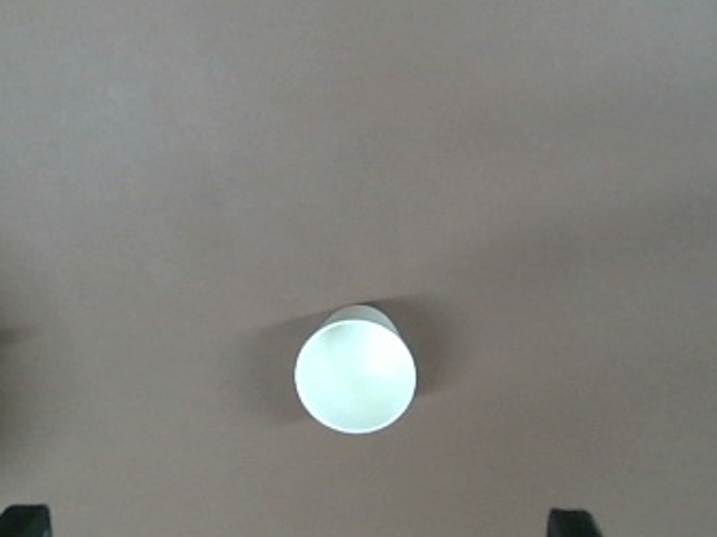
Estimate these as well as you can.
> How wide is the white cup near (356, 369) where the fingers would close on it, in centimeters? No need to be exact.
A grasp on the white cup near (356, 369) requires a jaw opening of about 8 cm.
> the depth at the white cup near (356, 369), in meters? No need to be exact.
Looking through the camera, the white cup near (356, 369) is about 0.56 m away.
